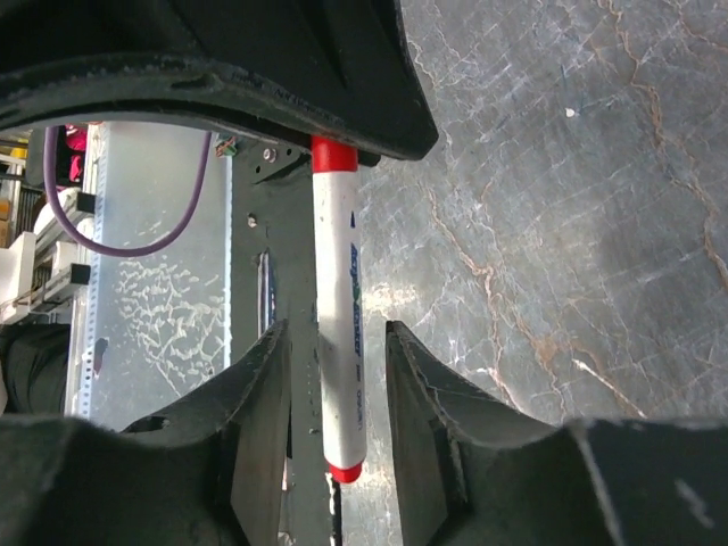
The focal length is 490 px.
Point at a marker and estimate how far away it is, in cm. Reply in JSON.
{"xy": [334, 156], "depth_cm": 13.1}
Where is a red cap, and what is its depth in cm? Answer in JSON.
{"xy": [345, 474], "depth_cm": 14.1}
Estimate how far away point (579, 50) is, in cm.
21.8
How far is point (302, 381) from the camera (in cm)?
33.1
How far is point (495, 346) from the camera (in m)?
0.23
